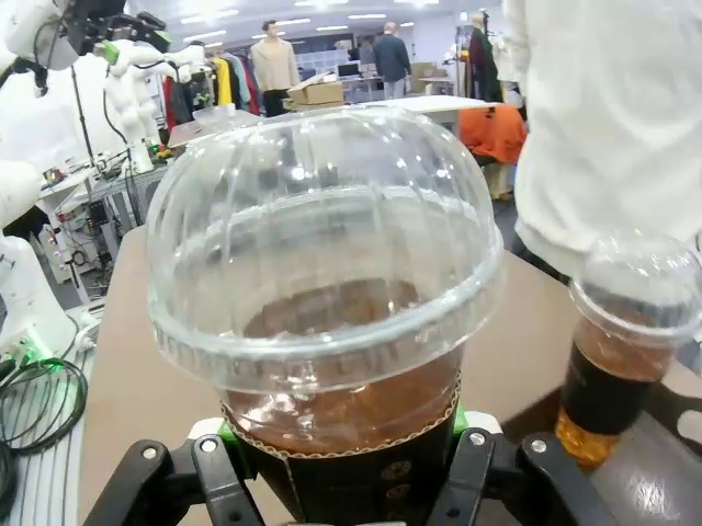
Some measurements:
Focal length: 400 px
<question>Which is closer to where the photo was taken from, the surface at <660, 162> or the surface at <416, 47>? Use a full sentence.</question>
<answer>For the surface at <660, 162> versus the surface at <416, 47>, closer to the camera is the surface at <660, 162>.</answer>
<question>Which is closer to where the photo was taken from, the surface at <506, 238> or the surface at <284, 447>? Use a full sentence.</question>
<answer>For the surface at <506, 238> versus the surface at <284, 447>, closer to the camera is the surface at <284, 447>.</answer>
<question>Which is closer to where the photo was taken from, the surface at <629, 224> or the surface at <210, 441>? Use a full sentence.</question>
<answer>For the surface at <629, 224> versus the surface at <210, 441>, closer to the camera is the surface at <210, 441>.</answer>
<question>Tell me the distance from the viewpoint to the surface at <99, 419>. Use a full sentence.</question>
<answer>The estimated depth of the surface at <99, 419> from the camera is 34.3 cm.</answer>
<question>Estimate the distance that separates the surface at <506, 238> and the surface at <416, 47>. Use a full sentence.</question>
<answer>The real-world distance between the surface at <506, 238> and the surface at <416, 47> is approximately 497.9 cm.</answer>
